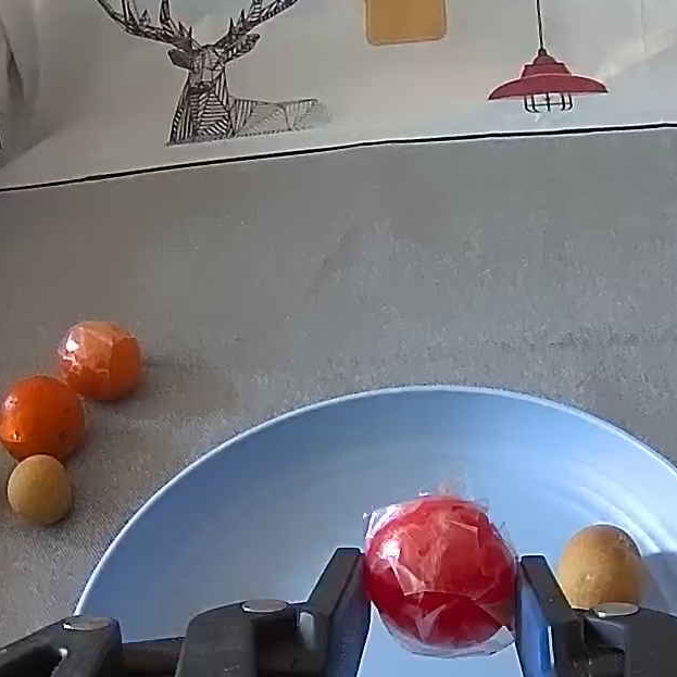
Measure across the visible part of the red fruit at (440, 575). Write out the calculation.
Real size ≈ 2.8 cm
Endpoints: (440, 496), (440, 653)
Size in pixels = 653 − 496 = 157 px
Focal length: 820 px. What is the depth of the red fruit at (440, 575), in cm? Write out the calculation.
Depth = focal length × real size ÷ size in pixels = 820 × 2.8 ÷ 157 = 14.6 cm
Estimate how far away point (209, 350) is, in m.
0.364
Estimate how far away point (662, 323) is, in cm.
33.8
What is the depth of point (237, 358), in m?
0.358
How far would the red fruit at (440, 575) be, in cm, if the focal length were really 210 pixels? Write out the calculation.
Depth = focal length × real size ÷ size in pixels = 210 × 2.8 ÷ 157 = 3.7 cm
